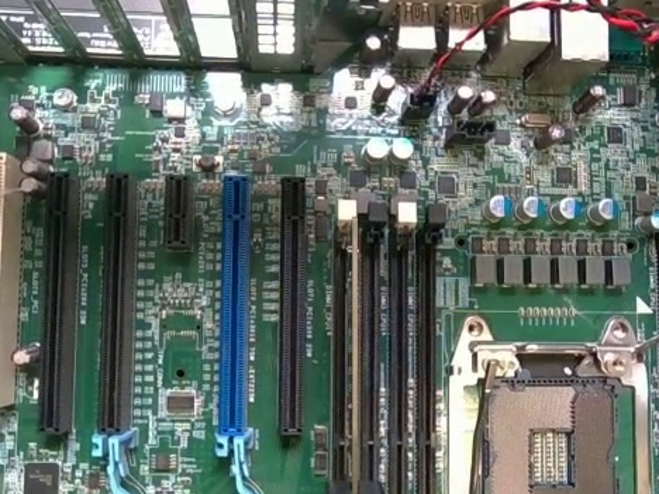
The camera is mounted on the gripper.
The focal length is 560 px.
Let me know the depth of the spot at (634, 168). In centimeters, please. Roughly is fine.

22 centimeters

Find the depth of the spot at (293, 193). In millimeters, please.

204 millimeters

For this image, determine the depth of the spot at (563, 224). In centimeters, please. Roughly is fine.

22 centimeters

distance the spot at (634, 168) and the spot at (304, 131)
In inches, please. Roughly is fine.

5 inches

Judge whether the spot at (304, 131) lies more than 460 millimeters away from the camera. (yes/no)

no

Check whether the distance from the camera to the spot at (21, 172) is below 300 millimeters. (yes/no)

yes

